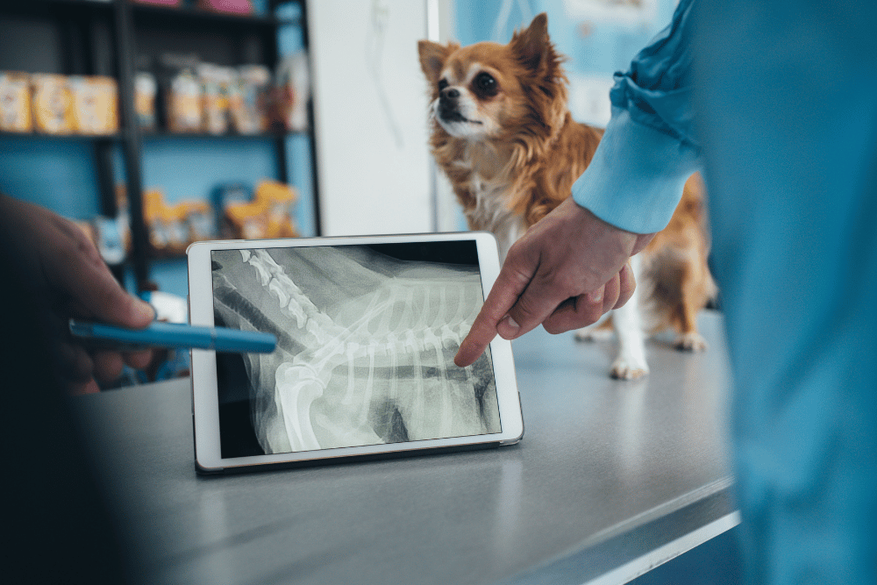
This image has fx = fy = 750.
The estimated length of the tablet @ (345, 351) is 23.4cm.
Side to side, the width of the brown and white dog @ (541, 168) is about 14.5cm.
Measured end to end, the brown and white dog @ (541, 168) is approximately 39.8cm.
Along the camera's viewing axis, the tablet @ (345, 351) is 56.0cm out.
